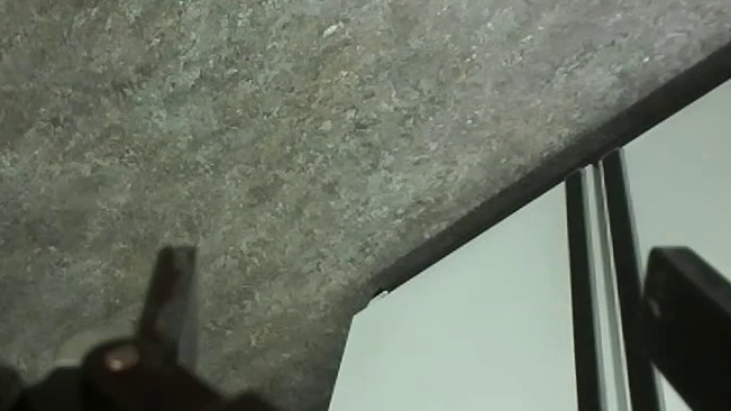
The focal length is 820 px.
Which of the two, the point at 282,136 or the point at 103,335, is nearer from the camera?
the point at 282,136

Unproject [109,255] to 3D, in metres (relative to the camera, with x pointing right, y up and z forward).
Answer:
(-0.555, -0.110, 1.742)

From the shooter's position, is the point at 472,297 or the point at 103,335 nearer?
the point at 472,297

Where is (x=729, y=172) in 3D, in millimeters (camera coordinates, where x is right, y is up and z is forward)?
(427, 41, 1047)

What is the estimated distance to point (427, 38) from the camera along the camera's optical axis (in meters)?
1.325

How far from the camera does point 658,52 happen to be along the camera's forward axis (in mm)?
1280

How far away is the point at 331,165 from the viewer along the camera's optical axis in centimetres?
149.5

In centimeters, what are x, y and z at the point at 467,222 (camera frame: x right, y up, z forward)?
(17.8, -3.0, 151.2)

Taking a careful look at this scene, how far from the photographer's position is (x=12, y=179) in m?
1.664

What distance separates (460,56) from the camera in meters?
1.334

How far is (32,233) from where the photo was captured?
1748 millimetres

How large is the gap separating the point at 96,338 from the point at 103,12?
0.853 meters

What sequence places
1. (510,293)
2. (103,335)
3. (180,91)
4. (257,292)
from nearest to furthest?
(510,293) < (180,91) < (257,292) < (103,335)

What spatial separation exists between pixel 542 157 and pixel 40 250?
1094 mm

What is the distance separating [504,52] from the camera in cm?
131.7

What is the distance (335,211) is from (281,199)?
10.5cm

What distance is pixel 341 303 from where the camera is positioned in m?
1.688

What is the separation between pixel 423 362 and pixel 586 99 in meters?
0.482

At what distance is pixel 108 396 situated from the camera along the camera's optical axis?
10.5 centimetres

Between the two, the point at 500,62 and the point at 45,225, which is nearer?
the point at 500,62

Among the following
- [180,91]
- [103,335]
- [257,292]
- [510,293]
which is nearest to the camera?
[510,293]

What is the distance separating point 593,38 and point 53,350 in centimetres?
144.8

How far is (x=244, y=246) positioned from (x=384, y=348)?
0.410m
